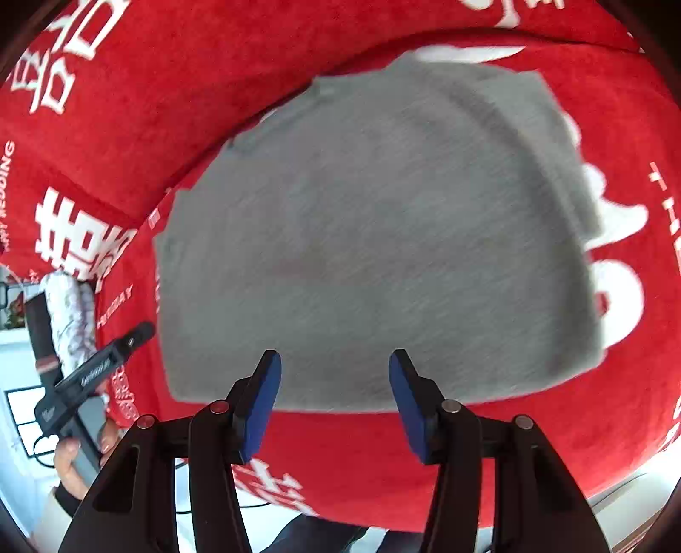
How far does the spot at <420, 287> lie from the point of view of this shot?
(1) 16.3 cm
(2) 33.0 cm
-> (1)
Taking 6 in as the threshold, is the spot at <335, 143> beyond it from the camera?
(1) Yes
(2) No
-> (1)
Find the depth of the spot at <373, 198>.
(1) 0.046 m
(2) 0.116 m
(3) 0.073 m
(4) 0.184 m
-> (4)
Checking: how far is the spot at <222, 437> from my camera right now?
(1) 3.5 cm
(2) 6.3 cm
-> (2)
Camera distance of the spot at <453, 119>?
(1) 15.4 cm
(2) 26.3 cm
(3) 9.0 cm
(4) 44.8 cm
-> (1)
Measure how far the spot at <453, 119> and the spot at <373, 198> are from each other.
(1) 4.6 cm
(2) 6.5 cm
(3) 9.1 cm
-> (3)
